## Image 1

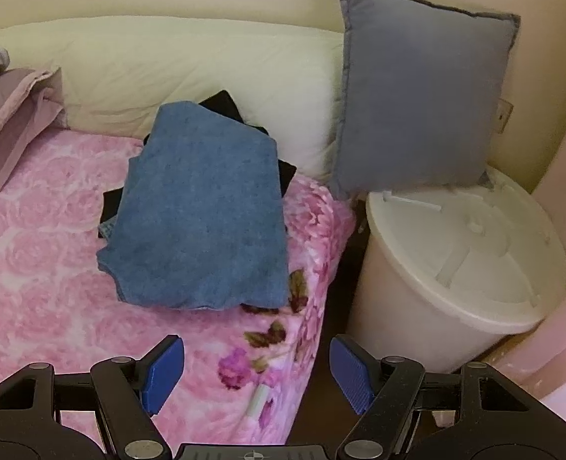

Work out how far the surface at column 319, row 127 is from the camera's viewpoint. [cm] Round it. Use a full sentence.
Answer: Looking through the camera, the surface at column 319, row 127 is about 71 cm away.
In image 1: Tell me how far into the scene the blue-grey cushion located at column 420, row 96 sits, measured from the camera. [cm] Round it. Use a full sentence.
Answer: The blue-grey cushion located at column 420, row 96 has a depth from the camera of 63 cm.
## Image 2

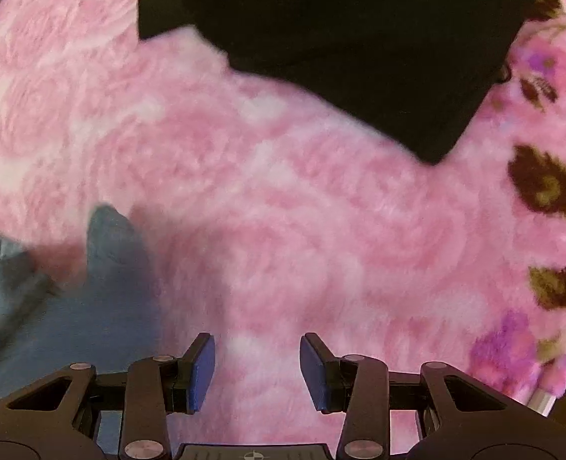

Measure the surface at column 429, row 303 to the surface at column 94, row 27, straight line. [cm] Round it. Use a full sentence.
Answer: In the real scene, the surface at column 429, row 303 and the surface at column 94, row 27 are separated by 38 cm, point to point.
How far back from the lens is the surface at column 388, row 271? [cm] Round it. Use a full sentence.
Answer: The picture puts the surface at column 388, row 271 at a depth of 21 cm.
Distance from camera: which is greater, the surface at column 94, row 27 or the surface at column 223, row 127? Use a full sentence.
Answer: Looking at the surface at column 94, row 27 and the surface at column 223, row 127, the one further back is the surface at column 94, row 27.
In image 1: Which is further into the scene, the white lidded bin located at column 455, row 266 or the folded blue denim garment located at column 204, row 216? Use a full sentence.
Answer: Of the white lidded bin located at column 455, row 266 and the folded blue denim garment located at column 204, row 216, the more remote from the camera is the white lidded bin.
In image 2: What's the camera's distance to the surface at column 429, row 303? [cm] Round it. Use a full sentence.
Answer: The distance from the camera to the surface at column 429, row 303 is 20 cm.
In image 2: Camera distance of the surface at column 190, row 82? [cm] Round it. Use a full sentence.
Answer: From the lens, the surface at column 190, row 82 is about 26 cm away.
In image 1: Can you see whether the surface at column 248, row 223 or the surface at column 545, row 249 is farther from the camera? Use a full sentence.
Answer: Between the surface at column 248, row 223 and the surface at column 545, row 249, the object deeper in the scene is the surface at column 545, row 249.
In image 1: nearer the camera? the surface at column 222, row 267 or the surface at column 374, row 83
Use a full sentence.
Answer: In the depth comparison of the surface at column 222, row 267 and the surface at column 374, row 83, the closer one is the surface at column 222, row 267.
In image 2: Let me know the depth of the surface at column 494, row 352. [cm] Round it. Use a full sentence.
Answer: The camera sees the surface at column 494, row 352 at a depth of 18 cm.
